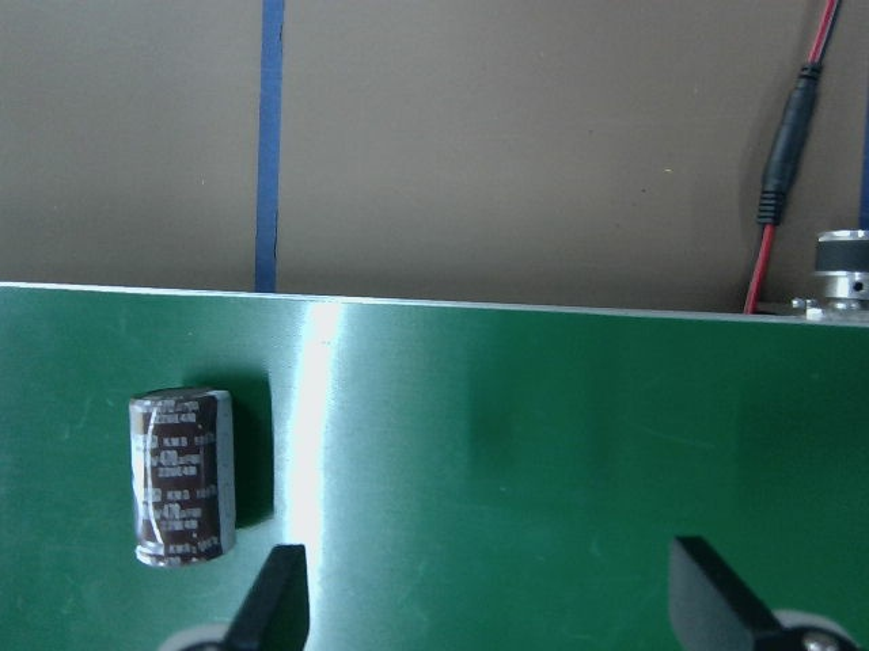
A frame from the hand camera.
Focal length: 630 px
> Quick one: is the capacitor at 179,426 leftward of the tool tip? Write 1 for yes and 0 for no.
1
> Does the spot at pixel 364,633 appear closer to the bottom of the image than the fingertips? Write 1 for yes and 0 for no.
1
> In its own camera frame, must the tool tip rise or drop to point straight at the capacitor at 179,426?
up
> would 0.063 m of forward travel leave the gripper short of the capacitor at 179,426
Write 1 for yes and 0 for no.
0
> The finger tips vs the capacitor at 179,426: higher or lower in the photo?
lower
